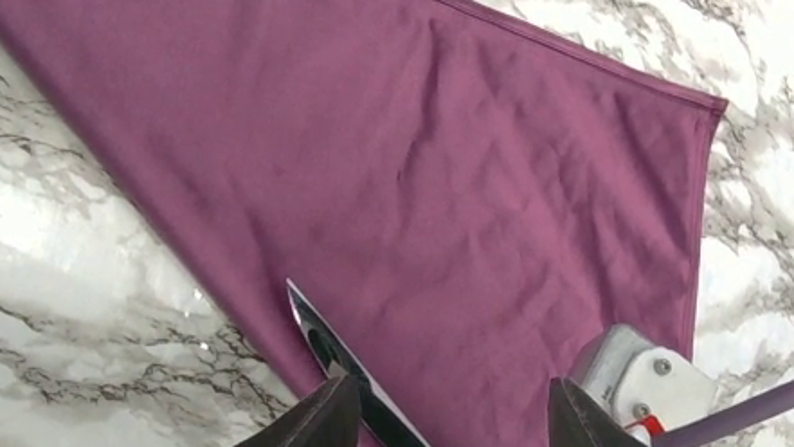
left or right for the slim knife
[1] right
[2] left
2
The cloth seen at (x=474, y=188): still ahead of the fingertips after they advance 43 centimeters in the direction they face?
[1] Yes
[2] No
2
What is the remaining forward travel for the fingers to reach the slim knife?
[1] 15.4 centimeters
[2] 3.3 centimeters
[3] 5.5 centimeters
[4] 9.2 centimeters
4
